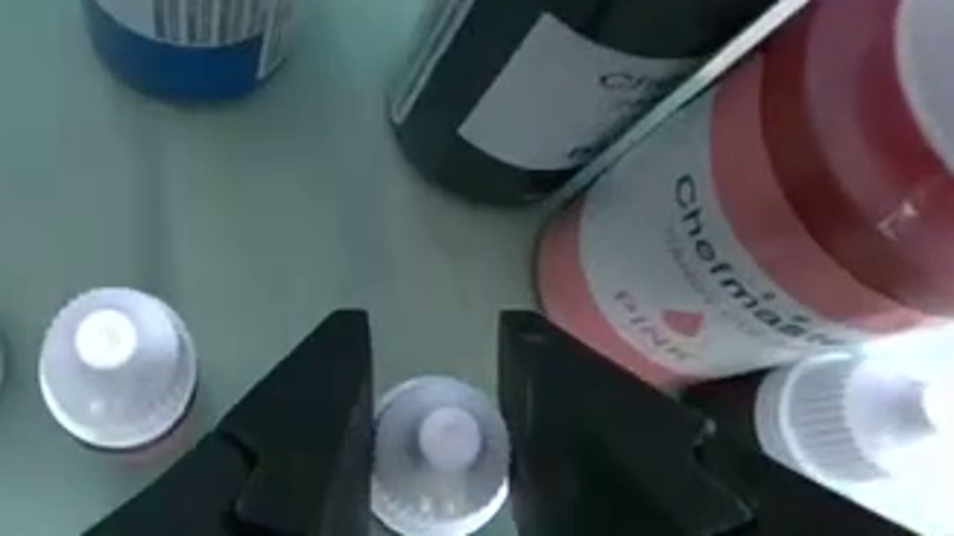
**Estimate the left/right move needed to align the gripper with the white-capped bottle at [431, 461]. Tell me briefly.**
Looks like 0.2cm left.

